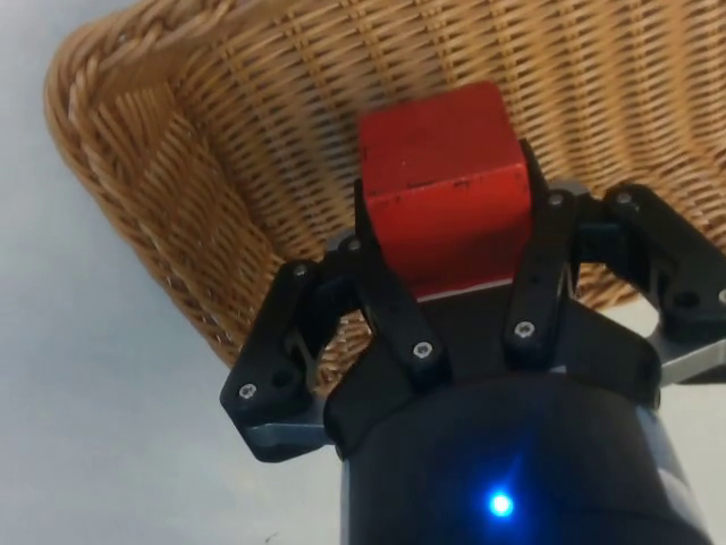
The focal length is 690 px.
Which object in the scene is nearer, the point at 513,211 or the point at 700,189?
the point at 513,211

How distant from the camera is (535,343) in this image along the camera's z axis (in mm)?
132

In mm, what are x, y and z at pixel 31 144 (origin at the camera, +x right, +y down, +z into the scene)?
(-143, -60, 298)

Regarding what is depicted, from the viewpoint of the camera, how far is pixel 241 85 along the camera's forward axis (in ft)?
0.900

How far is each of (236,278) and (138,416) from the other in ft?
0.566

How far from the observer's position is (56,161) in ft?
1.000

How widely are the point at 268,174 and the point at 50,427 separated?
0.236 metres

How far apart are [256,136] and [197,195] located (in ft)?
0.116

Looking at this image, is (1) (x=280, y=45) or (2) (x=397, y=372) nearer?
(2) (x=397, y=372)

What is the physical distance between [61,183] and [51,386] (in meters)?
0.144

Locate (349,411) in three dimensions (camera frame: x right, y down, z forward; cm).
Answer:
(-0.3, 2.5, 13.8)

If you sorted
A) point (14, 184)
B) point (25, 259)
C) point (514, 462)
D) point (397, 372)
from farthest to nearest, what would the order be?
1. point (25, 259)
2. point (14, 184)
3. point (397, 372)
4. point (514, 462)

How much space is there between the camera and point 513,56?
277 mm

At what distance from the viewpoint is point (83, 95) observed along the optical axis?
0.219 meters

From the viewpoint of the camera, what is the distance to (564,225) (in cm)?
16.5

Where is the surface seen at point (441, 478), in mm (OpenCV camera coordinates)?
(12, 30, 109)

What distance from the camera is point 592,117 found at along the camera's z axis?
0.983 ft

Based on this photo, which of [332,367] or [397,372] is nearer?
[397,372]

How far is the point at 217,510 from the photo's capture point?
20.05 inches

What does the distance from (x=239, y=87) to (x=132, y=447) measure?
27.1 centimetres

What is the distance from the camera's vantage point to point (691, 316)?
0.465 feet

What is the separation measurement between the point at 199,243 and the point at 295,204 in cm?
5.3

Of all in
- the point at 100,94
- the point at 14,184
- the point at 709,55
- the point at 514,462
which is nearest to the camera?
the point at 514,462
